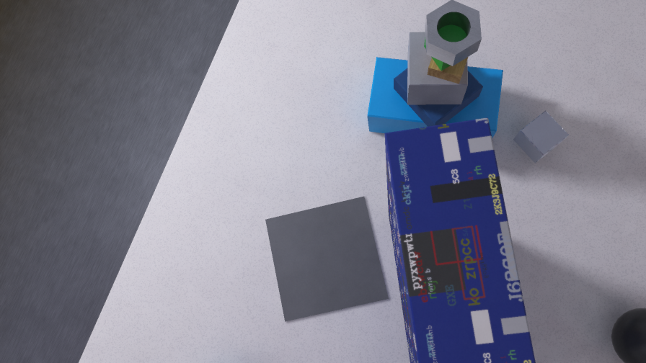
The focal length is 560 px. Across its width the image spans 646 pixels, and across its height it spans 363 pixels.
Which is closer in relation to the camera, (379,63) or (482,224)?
(482,224)

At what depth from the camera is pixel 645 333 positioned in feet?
1.574

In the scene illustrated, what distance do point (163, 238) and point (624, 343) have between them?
0.459 metres

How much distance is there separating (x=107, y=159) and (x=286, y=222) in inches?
41.25

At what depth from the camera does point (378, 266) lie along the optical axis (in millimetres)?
569

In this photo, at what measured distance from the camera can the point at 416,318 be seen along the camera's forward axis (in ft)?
0.908

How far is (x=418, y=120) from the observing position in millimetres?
543

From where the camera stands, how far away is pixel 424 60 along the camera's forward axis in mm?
474

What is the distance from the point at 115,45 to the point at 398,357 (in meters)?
1.318

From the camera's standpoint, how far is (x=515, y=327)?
0.887 ft

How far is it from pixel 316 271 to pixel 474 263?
1.026 ft

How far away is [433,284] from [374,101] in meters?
0.303

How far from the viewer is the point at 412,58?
1.560 feet

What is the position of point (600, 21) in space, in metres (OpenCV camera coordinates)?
(0.297, -0.171, 0.597)

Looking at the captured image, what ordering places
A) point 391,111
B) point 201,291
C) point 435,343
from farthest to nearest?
point 201,291
point 391,111
point 435,343

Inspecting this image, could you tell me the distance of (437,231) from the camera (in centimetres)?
28.4

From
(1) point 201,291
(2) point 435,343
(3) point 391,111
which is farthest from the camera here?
(1) point 201,291

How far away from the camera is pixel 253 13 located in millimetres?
649

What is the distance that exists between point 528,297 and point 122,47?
134.7 centimetres

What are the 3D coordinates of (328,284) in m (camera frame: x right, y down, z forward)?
(0.006, 0.105, 0.572)

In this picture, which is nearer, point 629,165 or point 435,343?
point 435,343

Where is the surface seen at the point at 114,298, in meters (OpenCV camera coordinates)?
(-0.223, 0.125, 0.598)
